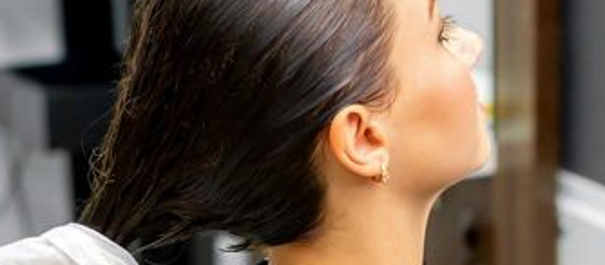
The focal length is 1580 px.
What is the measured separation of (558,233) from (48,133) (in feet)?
4.24

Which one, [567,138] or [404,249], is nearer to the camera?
[404,249]

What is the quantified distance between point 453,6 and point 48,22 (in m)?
1.58

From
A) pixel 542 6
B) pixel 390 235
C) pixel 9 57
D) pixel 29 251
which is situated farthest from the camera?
pixel 9 57

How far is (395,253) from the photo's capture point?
152 centimetres

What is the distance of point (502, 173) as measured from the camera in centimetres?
275

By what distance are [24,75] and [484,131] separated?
2.45 meters

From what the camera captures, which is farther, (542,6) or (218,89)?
(542,6)

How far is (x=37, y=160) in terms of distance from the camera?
4131mm

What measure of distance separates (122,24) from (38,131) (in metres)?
0.56

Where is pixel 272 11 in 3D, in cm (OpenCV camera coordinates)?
(-3, -11, 139)

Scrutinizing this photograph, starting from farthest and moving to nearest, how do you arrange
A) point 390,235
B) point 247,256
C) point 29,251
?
1. point 247,256
2. point 390,235
3. point 29,251

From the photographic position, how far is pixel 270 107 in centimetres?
140

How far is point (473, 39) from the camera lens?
1.55 m

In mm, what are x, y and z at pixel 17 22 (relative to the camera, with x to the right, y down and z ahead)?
(-726, -279, 4003)

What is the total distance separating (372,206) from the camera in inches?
58.8

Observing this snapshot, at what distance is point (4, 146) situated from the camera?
4078mm

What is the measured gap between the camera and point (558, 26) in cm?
266

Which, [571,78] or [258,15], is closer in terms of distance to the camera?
[258,15]

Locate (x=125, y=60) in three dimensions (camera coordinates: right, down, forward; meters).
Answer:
(-0.17, -0.07, 1.54)

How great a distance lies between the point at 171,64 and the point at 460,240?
149cm

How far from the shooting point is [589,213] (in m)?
2.68

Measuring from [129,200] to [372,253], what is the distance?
0.24m
